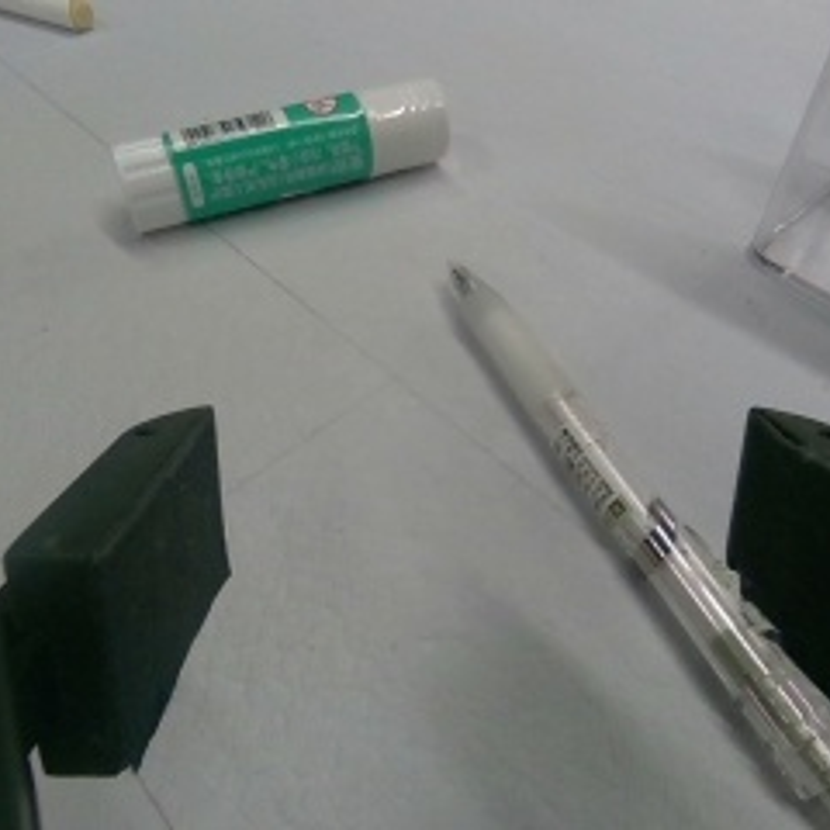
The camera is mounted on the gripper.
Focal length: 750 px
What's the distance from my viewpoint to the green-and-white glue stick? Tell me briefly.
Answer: It's about 21.1 centimetres away.
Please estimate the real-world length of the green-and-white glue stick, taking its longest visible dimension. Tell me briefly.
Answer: About 9.8 centimetres.
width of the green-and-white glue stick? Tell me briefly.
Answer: Close to 2.4 centimetres.
